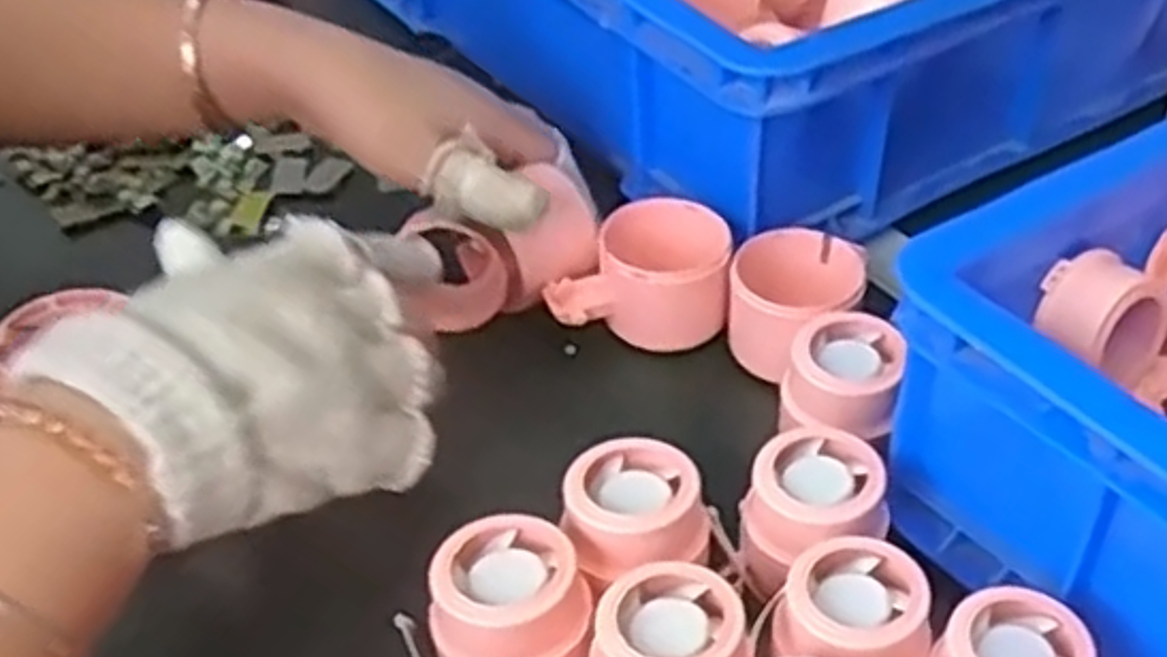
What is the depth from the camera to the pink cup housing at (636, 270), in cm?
56.5
